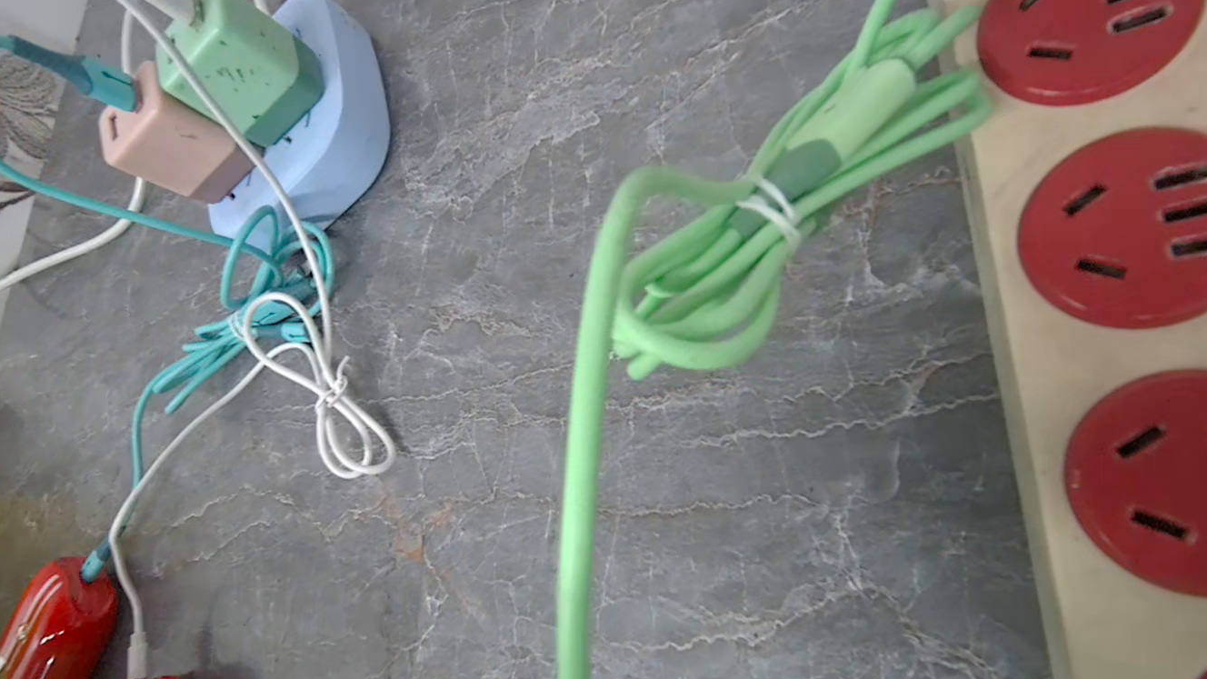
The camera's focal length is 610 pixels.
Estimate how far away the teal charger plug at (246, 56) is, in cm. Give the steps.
Physical size ≈ 3.7 cm
Edges: (210, 93), (279, 24)
Size in pixels = √((279 - 210)² + (93 - 24)²) = 98 px
Depth = focal length · physical size / size in pixels = 610 · 3.7 / 98 = 23.0 cm
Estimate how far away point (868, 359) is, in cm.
16.3
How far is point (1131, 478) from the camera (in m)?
0.11
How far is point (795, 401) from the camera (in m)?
0.17
